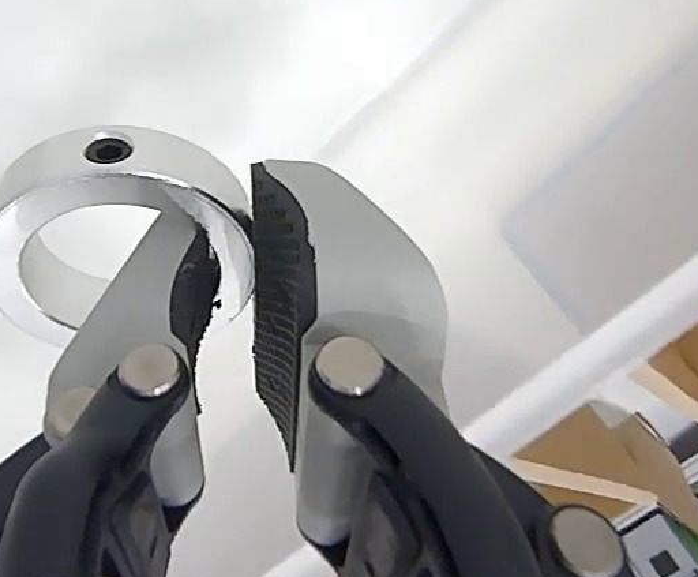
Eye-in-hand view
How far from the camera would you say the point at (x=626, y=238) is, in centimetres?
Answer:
22.5 cm
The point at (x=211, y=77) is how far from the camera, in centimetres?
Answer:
16.4 cm
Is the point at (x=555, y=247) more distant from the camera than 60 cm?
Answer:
no
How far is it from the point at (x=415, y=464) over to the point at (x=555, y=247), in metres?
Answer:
0.176 m
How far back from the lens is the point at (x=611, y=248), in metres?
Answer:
0.228 m
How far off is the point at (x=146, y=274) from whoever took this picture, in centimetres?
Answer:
10.9 cm
